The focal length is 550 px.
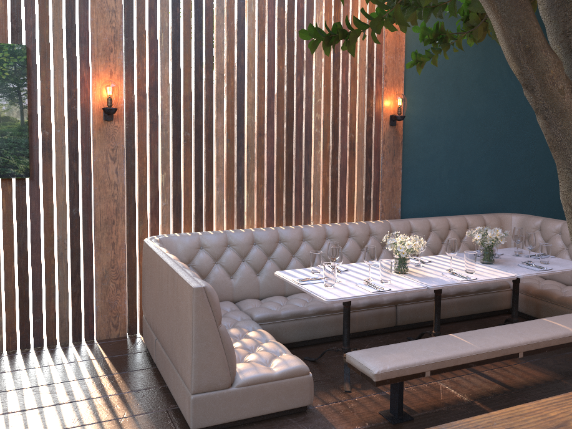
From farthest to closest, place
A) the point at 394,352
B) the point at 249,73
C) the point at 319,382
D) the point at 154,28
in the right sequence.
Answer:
the point at 249,73 → the point at 154,28 → the point at 319,382 → the point at 394,352

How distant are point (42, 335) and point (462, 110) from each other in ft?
15.1

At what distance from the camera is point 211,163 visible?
4.77 meters

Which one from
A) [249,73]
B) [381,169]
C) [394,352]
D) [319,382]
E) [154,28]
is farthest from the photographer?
[381,169]

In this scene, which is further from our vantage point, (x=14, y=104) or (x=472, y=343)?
(x=14, y=104)

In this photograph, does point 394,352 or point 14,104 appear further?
point 14,104

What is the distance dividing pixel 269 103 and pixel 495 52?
2791mm

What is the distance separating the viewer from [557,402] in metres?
1.47

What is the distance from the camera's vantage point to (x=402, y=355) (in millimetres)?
3320

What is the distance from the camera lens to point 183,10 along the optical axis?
4.49m

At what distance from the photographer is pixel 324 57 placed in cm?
510

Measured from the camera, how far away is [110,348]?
4397mm

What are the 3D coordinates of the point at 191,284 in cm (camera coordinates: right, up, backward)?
(-53, -39, -308)

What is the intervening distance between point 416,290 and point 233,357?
4.38 feet

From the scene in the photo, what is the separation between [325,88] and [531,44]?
4.91 metres

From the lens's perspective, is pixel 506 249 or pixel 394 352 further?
pixel 506 249

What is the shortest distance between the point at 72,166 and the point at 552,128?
4.35 metres

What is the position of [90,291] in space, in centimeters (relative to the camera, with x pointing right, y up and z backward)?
(-159, -62, -449)

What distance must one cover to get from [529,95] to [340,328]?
14.2ft

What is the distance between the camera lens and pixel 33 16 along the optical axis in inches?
159

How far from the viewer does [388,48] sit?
5369 mm

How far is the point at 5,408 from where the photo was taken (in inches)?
135

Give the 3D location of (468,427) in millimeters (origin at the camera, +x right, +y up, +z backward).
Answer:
(429, -499, -1343)
